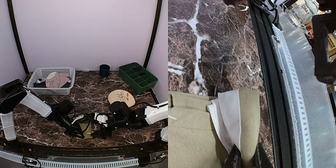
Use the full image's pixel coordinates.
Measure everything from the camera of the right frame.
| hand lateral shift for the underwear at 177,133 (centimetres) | left: 4.8 |
